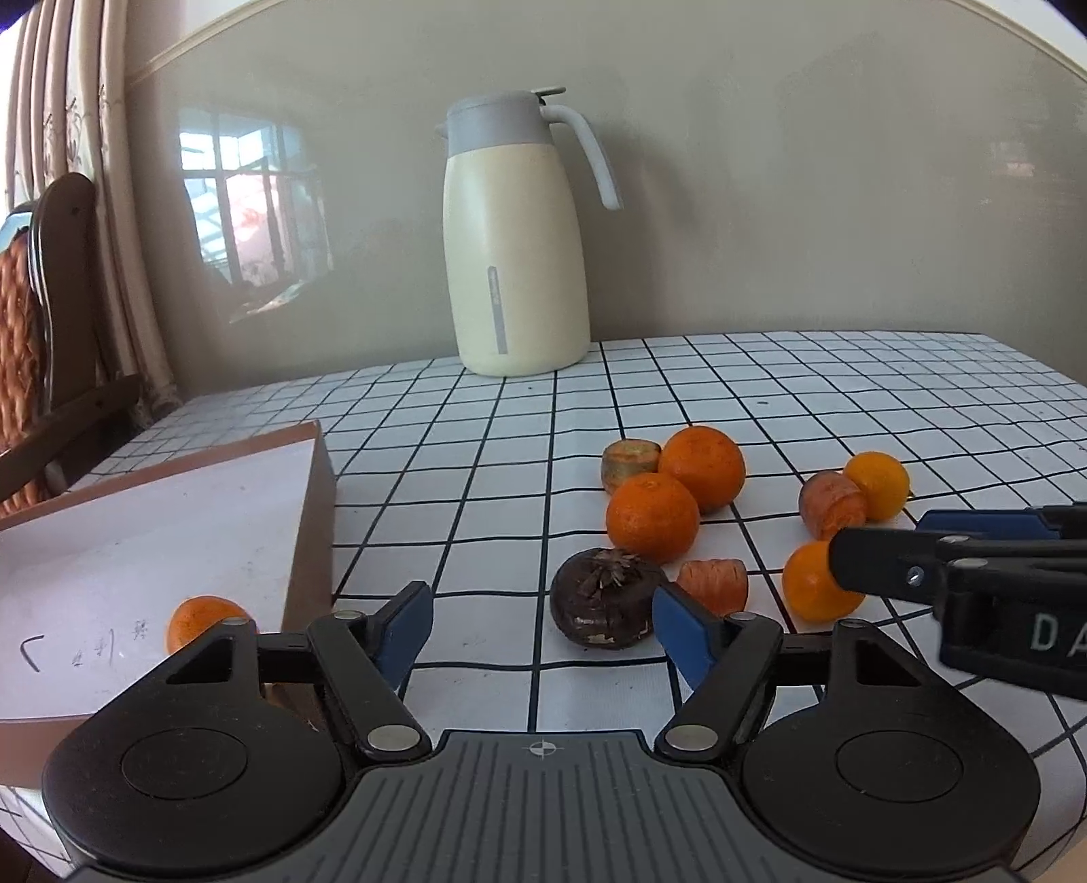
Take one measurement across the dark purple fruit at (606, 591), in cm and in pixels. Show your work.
Real size ≈ 3.5 cm
Edges: (590, 646), (619, 549)
Size in the image = √((619 - 590)² + (646 - 549)²) = 101 px
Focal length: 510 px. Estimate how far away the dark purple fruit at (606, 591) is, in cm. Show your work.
Distance = focal length · real size / size in the image = 510 · 3.5 / 101 = 17.7 cm
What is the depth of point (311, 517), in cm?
20.6
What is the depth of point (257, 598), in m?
0.209
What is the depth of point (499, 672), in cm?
16.9
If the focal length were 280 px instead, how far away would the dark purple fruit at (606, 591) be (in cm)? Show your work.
Distance = focal length · real size / size in the image = 280 · 3.5 / 101 = 9.7 cm
